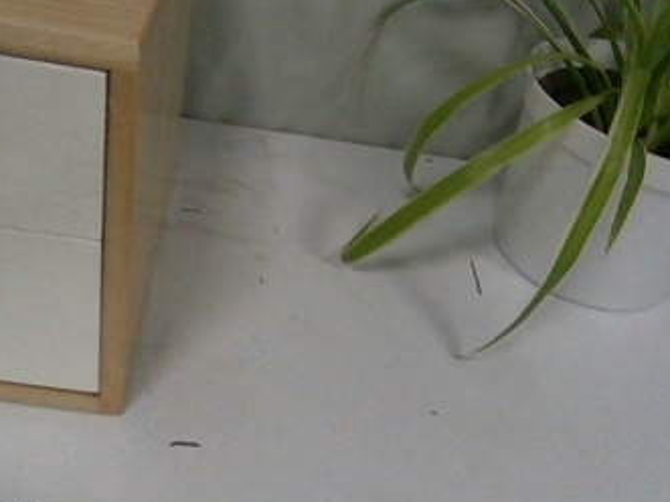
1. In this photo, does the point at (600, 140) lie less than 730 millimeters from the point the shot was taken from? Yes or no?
yes
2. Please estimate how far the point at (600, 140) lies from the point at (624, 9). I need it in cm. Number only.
9.7
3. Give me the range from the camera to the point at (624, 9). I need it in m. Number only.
0.550
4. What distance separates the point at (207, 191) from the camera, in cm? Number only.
61.1
